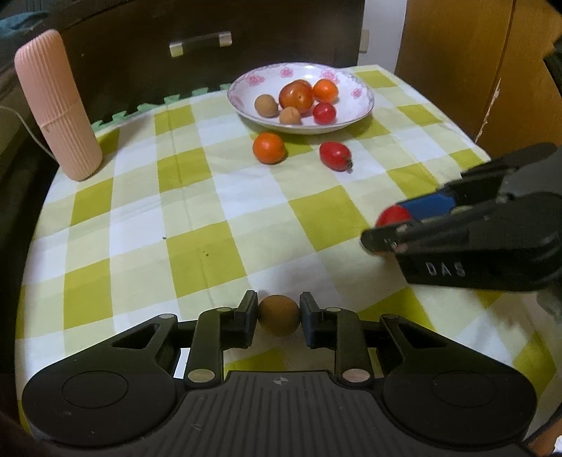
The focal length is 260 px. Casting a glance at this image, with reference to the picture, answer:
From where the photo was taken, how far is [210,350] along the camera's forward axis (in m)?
0.075

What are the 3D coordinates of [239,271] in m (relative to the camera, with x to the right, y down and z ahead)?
(-0.031, 0.025, 0.195)

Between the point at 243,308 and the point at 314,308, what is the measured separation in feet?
0.109

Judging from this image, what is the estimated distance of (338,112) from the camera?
305 mm

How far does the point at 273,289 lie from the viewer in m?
0.188

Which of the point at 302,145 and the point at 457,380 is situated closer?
the point at 457,380

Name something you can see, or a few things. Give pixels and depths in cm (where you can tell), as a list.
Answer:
- green-checked tablecloth [197, 218]: 22.2 cm
- metal handle [201, 42]: 28.6 cm
- ribbed pink cylinder [58, 105]
- white flowered bowl [355, 90]: 30.9 cm
- small brown round fruit [279, 315]: 13.9 cm
- tomato [392, 215]

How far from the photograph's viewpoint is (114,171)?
259 mm

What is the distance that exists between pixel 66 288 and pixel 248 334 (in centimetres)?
19.0

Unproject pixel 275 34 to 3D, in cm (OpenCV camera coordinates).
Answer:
(-0.7, -31.8, 32.1)

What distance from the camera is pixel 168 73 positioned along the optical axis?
320 mm

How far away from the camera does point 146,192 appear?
23.9cm

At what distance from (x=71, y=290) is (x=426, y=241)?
263 millimetres

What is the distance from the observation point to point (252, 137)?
0.939ft

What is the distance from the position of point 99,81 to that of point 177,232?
308mm

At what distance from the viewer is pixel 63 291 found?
0.173 meters

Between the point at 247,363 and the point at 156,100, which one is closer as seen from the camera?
the point at 247,363
